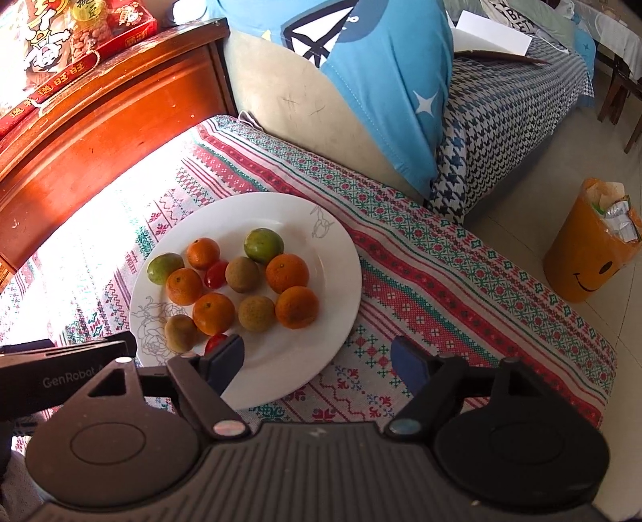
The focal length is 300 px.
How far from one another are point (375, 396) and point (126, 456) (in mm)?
170

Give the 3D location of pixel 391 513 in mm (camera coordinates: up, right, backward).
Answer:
(-38, 12, -34)

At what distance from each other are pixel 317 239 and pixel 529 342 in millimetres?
195

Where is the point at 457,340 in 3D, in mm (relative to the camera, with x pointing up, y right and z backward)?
(-52, 104, -199)

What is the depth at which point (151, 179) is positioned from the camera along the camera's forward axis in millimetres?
344

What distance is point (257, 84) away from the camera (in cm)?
33.5

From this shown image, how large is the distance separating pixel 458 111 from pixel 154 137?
407 mm

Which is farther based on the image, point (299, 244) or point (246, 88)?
point (246, 88)

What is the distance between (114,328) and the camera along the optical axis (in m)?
0.231

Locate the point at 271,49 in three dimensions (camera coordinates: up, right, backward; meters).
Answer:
(0.247, -0.051, -0.266)

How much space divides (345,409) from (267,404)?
5.3cm

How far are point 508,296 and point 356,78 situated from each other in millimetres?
221

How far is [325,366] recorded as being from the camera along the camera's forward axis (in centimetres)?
18.8

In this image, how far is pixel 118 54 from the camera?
33.0 cm

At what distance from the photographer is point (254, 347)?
8.28 inches

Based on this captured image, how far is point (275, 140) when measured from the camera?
34.7cm

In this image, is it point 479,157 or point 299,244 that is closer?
point 299,244

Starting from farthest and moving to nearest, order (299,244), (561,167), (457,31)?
(561,167) → (457,31) → (299,244)

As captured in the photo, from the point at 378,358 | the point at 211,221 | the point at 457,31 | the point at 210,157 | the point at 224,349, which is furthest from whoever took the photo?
the point at 457,31

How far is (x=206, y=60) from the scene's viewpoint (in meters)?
0.325

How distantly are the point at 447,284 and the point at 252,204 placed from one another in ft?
0.630

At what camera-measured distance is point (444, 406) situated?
66 millimetres

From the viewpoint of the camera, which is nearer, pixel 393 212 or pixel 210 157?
pixel 393 212
